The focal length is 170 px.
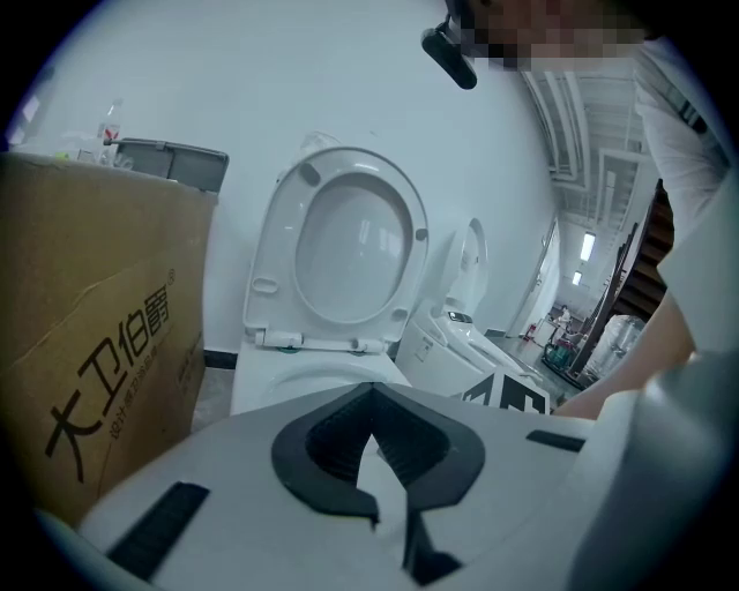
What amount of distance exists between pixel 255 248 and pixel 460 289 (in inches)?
36.65

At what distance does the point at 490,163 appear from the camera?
0.787 metres

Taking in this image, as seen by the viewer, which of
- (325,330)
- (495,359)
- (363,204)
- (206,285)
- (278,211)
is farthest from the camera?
(495,359)

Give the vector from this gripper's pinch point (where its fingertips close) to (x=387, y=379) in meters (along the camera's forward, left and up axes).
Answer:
(0.267, -0.034, -0.136)

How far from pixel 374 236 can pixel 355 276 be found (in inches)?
3.66

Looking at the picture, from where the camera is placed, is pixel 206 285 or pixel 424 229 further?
pixel 206 285

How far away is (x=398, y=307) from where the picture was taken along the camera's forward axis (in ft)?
1.354

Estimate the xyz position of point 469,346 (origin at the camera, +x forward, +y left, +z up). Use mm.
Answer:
(614, -392, -197)

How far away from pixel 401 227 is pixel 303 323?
29.0cm

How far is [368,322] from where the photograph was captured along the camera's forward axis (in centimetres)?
39.1

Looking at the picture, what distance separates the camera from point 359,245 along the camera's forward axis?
340mm

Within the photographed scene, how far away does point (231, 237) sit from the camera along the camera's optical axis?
0.448 m

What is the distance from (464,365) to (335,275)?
583mm

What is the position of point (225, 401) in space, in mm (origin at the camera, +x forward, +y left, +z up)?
(469, 517, -379)

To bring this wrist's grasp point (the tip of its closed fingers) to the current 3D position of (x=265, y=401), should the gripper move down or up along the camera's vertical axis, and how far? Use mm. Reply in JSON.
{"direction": "down", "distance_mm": 115}

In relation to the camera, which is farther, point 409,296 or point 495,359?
point 495,359

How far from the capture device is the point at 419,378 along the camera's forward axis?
0.733 metres

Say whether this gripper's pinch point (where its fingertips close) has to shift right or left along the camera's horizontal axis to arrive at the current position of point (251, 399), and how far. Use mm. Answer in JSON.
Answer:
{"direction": "left", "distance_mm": 179}

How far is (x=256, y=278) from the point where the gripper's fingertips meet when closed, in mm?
248

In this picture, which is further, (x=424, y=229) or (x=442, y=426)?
(x=424, y=229)

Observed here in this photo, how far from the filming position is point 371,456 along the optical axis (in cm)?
30.9

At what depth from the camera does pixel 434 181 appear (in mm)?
683

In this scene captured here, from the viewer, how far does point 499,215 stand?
100.1 cm

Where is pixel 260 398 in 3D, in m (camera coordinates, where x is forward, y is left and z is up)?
(0.218, 0.164, -0.155)

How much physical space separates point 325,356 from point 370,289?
0.578 feet

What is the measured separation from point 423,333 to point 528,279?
2165mm

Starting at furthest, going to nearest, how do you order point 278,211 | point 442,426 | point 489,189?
1. point 489,189
2. point 278,211
3. point 442,426
